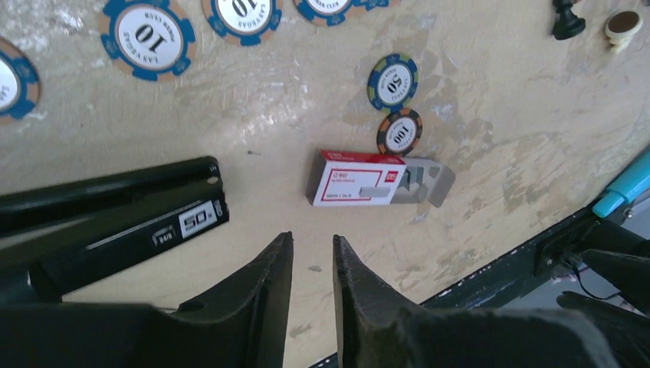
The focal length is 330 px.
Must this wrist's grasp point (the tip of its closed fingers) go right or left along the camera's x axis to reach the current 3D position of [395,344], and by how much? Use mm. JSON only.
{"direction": "right", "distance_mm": 16}

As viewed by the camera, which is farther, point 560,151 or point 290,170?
point 560,151

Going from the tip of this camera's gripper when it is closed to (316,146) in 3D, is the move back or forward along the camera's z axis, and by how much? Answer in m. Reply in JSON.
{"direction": "forward", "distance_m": 0.076}

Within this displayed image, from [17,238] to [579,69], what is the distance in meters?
0.439

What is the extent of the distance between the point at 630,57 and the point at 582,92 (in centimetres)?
6.6

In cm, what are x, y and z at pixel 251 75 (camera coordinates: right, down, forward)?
(-4.4, -6.2, 18.4)

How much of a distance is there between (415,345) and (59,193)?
196 mm

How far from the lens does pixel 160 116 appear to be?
17.4 centimetres

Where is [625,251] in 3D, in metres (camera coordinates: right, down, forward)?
(0.388, 0.084, 0.429)

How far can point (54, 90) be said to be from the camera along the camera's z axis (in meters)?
0.149

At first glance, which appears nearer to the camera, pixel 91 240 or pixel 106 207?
pixel 91 240

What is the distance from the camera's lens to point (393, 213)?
0.294m

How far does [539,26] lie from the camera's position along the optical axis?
0.852ft

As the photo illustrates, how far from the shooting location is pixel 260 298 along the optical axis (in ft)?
0.265

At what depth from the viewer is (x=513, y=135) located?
1.032 feet

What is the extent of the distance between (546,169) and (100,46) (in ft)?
1.370

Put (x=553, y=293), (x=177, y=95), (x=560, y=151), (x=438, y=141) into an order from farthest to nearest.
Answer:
(x=553, y=293) > (x=560, y=151) > (x=438, y=141) > (x=177, y=95)

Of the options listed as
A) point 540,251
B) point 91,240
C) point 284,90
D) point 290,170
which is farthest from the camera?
point 540,251

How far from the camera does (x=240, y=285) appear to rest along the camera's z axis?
8.7cm

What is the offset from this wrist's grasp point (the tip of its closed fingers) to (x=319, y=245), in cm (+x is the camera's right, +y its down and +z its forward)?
(-0.1, 2.4, 12.4)

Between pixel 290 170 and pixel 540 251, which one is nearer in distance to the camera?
pixel 290 170

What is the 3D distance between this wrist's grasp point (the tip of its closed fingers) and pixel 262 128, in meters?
0.087

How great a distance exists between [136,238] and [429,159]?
22.1 cm

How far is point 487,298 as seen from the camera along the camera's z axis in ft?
1.483

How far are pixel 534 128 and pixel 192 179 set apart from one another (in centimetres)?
31.7

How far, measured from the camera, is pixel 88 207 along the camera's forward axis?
0.557 feet

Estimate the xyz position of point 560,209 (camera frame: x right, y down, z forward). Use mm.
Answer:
(310, 31, 438)
